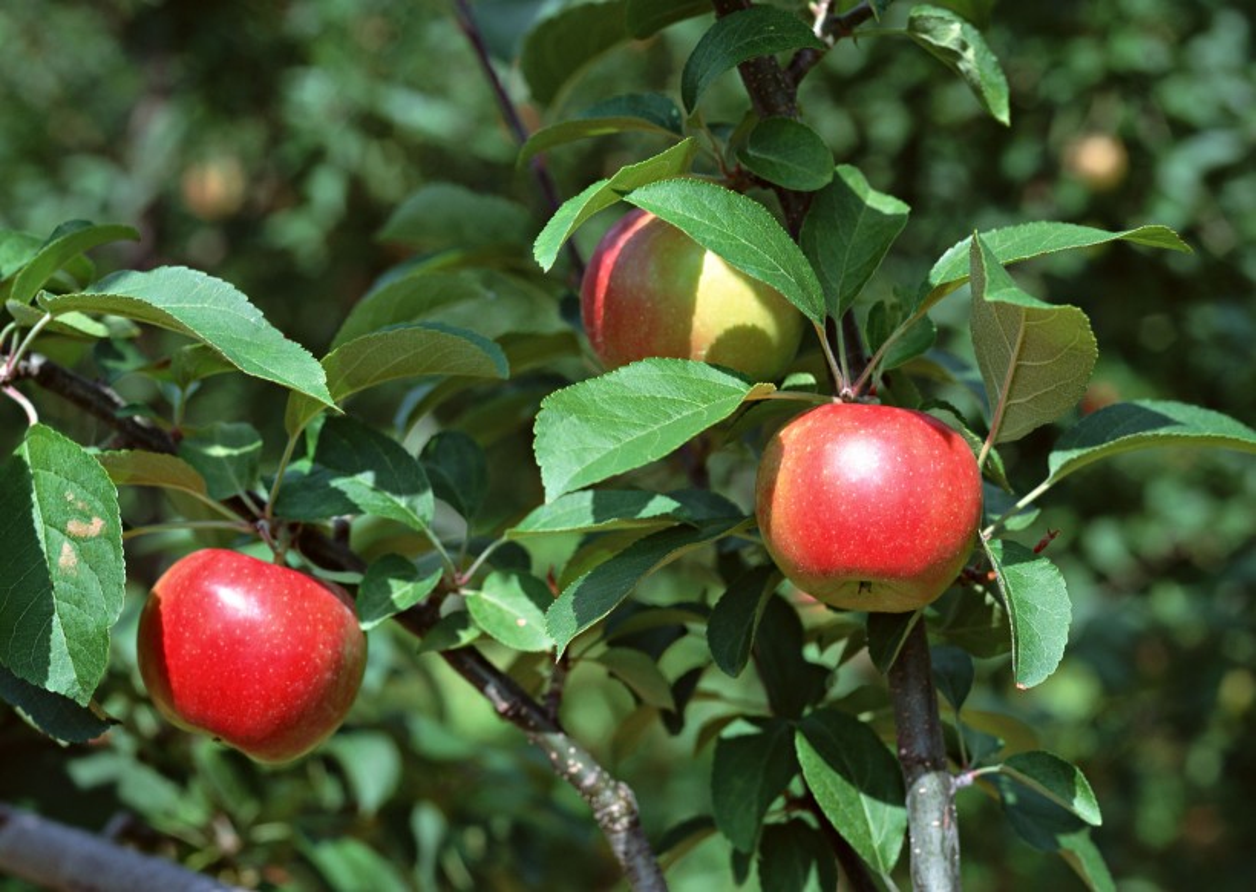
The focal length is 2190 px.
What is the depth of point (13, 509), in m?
0.69
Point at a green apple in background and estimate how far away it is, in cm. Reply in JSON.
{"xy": [682, 304], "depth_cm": 72.1}
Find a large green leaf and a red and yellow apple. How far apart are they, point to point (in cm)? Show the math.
Large green leaf: at (202, 322), depth ~ 67.1 cm
Red and yellow apple: at (250, 653), depth ~ 73.7 cm
Gap in the image plane ~ 10.8 cm
Depth gap = 73.7 - 67.1 = 6.6 cm
Total distance = sqrt(gap in the image plane**2 + depth gap**2) = sqrt(10.8**2 + 6.6**2) = 12.7 cm
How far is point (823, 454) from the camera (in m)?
0.67
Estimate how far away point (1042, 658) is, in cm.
65.2
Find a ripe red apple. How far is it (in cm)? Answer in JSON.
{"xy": [869, 505], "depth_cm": 67.4}
